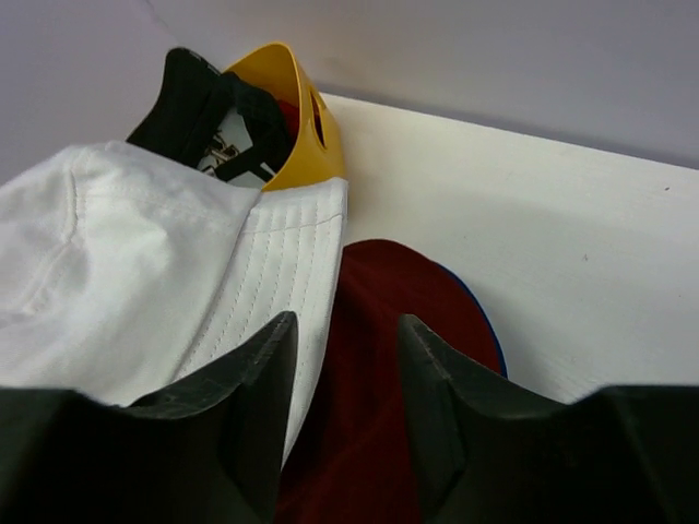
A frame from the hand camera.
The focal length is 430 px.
[INFO] camera distance difference the spot at <131, 275> vs the spot at <443, 412> (cm): 11.9
[INFO] Distance (the spot at <472, 474>, the spot at <131, 275>) (cm): 17.9
[INFO] the spot at <179, 258> range from camera (cm): 19.9
